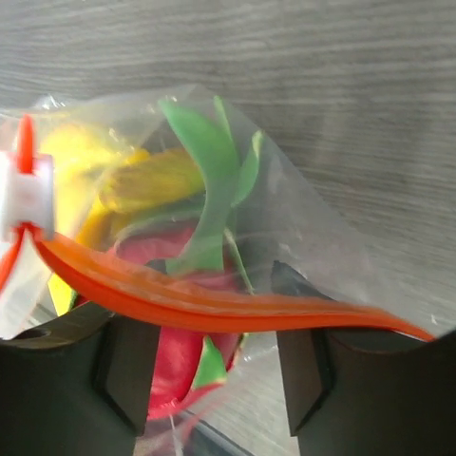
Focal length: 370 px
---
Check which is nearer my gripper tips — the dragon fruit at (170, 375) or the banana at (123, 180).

The dragon fruit

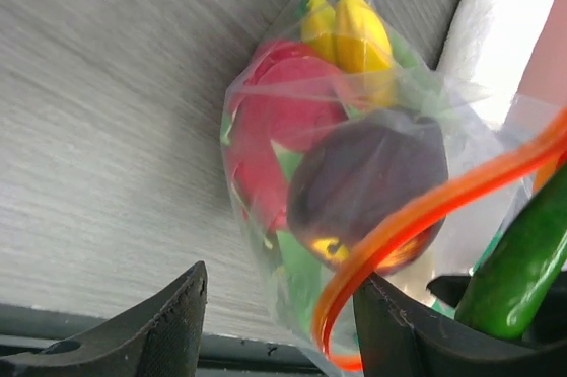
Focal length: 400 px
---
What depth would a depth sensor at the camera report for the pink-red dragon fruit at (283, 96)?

Roughly 22.9 cm

